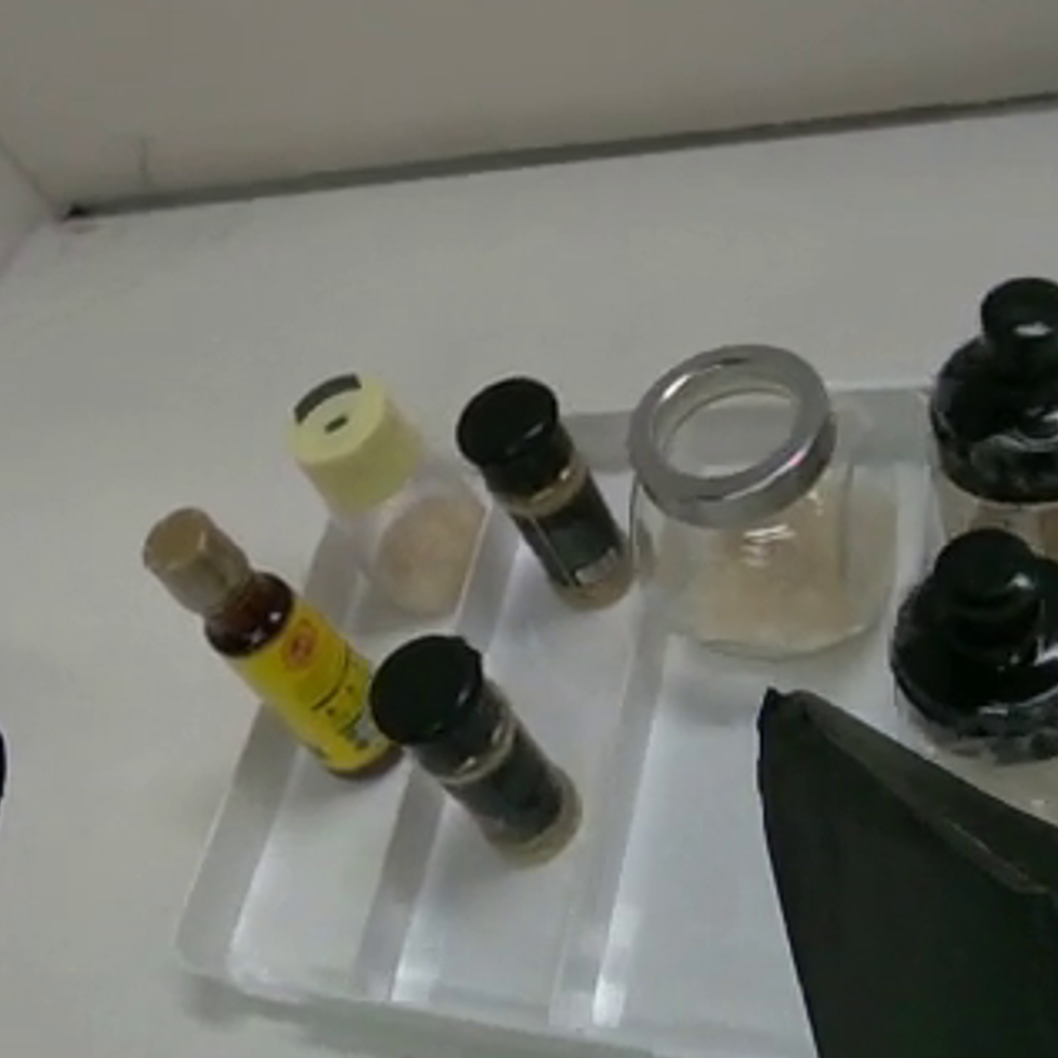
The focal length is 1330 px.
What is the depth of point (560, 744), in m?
0.519
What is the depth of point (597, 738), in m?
0.515
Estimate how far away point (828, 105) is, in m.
0.679
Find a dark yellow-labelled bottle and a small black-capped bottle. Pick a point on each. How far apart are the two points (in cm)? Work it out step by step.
Dark yellow-labelled bottle: pixel (269, 631), depth ≈ 47.9 cm
Small black-capped bottle: pixel (433, 704), depth ≈ 42.3 cm
Difference in the image plane ≈ 6.2 cm
Depth difference = 47.9 - 42.3 = 5.6 cm
Straight-line distance = sqrt(difference in the image plane^2 + depth difference^2) = sqrt(6.2^2 + 5.6^2) = 8.4 cm
